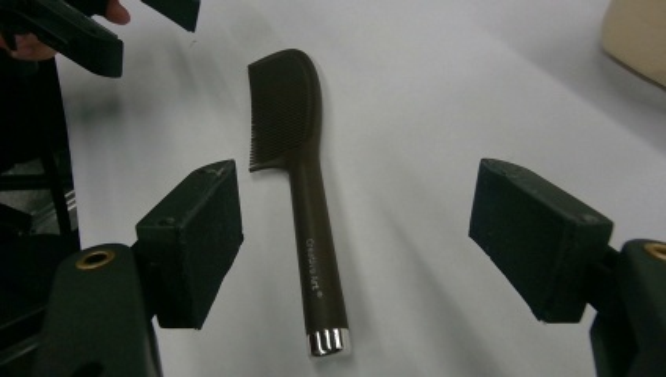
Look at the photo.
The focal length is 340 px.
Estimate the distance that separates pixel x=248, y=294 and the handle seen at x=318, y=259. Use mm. From pixel x=248, y=294 to the handle seen at x=318, y=259 it is 49mm.
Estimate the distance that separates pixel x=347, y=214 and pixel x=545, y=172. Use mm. From pixel x=347, y=214 to pixel x=545, y=172 it is 101mm.
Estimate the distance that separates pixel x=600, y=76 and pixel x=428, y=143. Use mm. From pixel x=600, y=76 to pixel x=428, y=143 it is 100mm.
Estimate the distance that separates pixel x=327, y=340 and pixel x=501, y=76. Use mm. From pixel x=327, y=340 to pixel x=501, y=76 it is 177mm.
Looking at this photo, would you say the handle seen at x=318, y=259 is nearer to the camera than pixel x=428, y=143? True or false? true
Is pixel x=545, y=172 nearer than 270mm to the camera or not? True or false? true
